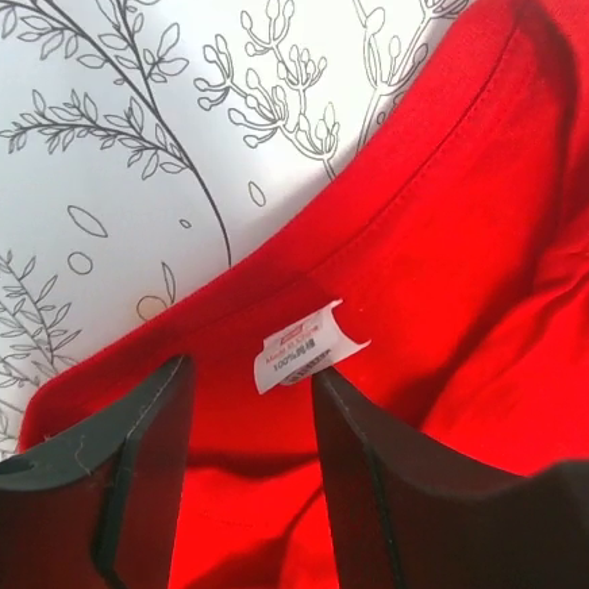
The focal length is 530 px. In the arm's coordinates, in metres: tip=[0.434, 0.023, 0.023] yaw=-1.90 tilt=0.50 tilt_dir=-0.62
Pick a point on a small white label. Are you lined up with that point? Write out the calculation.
Small white label: at (312, 343)
Where the gripper would land: (246, 367)
Gap right in the image ~ 0.016 m
Gap up in the image ~ 0.011 m
Image right, in the arm's axes = (cos(yaw), sin(yaw)) = (cos(-1.90), sin(-1.90)) = (-0.323, -0.946)
Image up, in the arm's axes = (-sin(yaw), cos(yaw)) = (0.946, -0.323)
Move = gap right * image right + gap up * image up = 0.016 * (-0.323, -0.946) + 0.011 * (0.946, -0.323) = (0.005, -0.019) m
New position = tip + move = (0.434, 0.023) + (0.005, -0.019) = (0.439, 0.004) m
Length of the move = sqrt(0.005**2 + (-0.019)**2) = 0.01965 m
Lined up (within 0.02 m)? 0.01965 < 0.02, so yes
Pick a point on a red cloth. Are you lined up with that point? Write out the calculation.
Red cloth: at (504, 241)
Where the gripper would land: (246, 367)
Gap right in the image ~ 0.073 m
Gap up in the image ~ 0.034 m
Image right, in the arm's axes = (cos(yaw), sin(yaw)) = (cos(-1.90), sin(-1.90)) = (-0.323, -0.946)
Image up, in the arm's axes = (-sin(yaw), cos(yaw)) = (0.946, -0.323)
Move = gap right * image right + gap up * image up = 0.073 * (-0.323, -0.946) + 0.034 * (0.946, -0.323) = (0.009, -0.080) m
New position = tip + move = (0.434, 0.023) + (0.009, -0.080) = (0.443, -0.057) m
Length of the move = sqrt(0.009**2 + (-0.080)**2) = 0.081 m
Lined up (within 0.02 m)? 0.081 >= 0.02, so no
